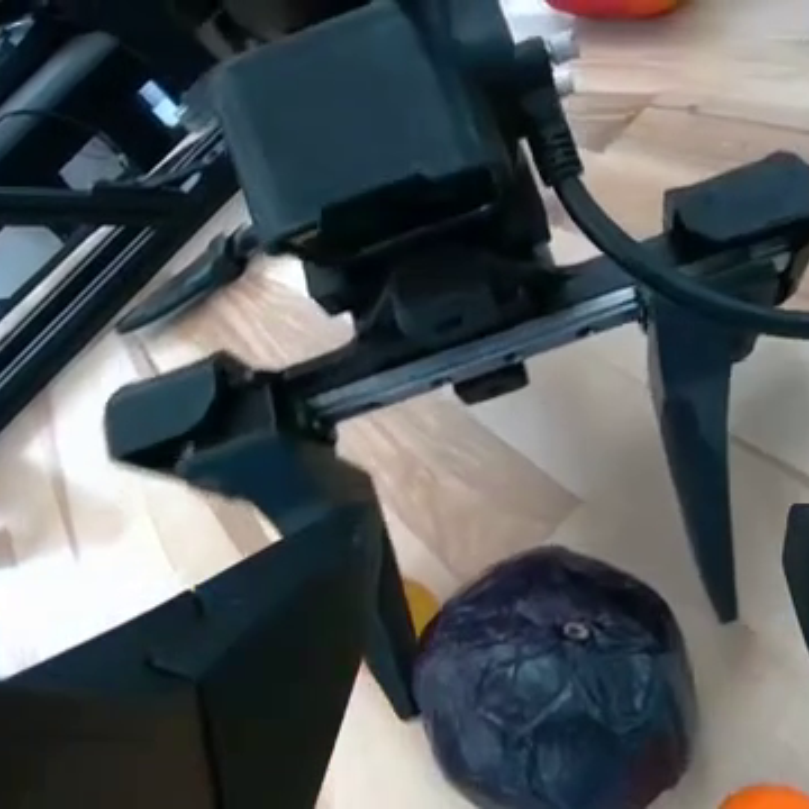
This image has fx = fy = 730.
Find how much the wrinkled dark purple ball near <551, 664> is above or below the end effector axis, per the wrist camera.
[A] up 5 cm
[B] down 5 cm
B

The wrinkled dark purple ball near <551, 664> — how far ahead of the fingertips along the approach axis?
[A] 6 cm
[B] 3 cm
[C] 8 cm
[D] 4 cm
B

